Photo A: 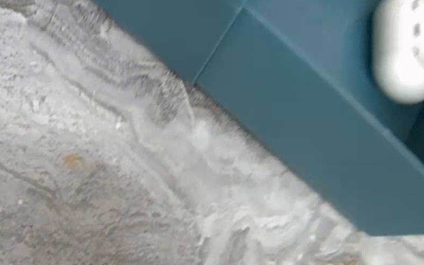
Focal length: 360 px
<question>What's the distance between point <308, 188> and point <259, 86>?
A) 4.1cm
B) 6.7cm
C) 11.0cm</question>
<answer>B</answer>
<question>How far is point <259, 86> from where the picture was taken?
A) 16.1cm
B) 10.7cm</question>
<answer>A</answer>
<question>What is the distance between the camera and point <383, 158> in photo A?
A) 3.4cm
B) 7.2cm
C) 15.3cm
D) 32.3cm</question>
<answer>C</answer>
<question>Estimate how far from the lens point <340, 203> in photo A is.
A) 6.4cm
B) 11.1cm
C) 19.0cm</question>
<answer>C</answer>
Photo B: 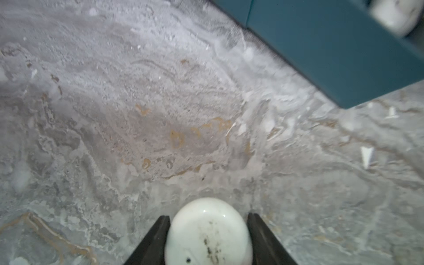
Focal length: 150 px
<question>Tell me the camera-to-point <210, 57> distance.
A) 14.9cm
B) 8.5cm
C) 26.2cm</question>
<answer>A</answer>
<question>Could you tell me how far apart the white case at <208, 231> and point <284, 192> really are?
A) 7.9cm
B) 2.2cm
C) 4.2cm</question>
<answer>A</answer>
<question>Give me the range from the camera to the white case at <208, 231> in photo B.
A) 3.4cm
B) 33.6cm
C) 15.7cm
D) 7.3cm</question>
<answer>D</answer>
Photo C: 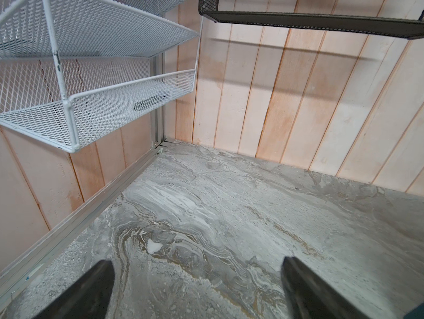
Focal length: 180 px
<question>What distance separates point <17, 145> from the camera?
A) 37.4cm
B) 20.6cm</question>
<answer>B</answer>
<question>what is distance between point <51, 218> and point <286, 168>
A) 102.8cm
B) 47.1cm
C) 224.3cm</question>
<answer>B</answer>
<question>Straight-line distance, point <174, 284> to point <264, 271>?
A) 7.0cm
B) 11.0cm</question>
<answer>B</answer>
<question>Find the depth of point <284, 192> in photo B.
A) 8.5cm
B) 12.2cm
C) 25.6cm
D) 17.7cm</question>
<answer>B</answer>
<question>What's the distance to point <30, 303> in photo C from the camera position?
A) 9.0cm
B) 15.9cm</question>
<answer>B</answer>
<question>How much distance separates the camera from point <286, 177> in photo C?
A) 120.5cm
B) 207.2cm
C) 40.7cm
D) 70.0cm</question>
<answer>C</answer>
